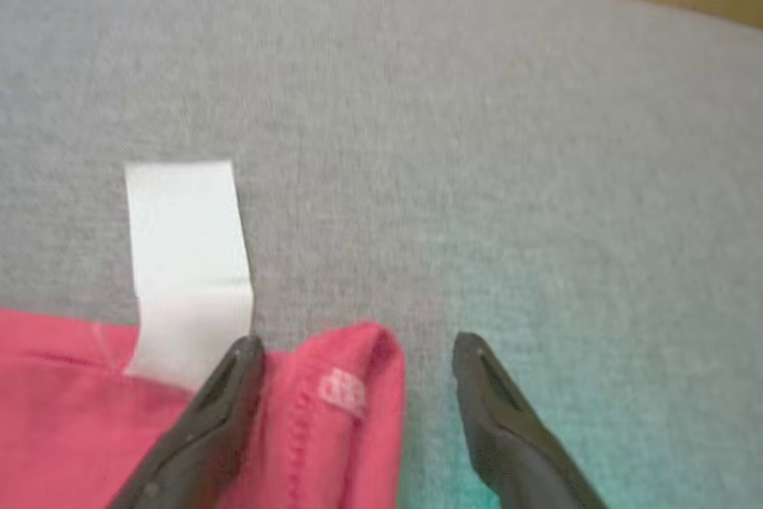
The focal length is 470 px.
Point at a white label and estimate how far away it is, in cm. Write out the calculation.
Pixel: (187, 254)
Endpoints: (133, 277), (250, 275)
Span in pixels = sqrt((250 - 133)^2 + (277 - 275)^2) = 117 px
True span: about 2.7 cm
Distance from the camera = focal length * true span / span in pixels = 470 * 2.7 / 117 = 10.8 cm
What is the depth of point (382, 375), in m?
0.098
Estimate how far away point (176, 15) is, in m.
0.152
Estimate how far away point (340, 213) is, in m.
0.122
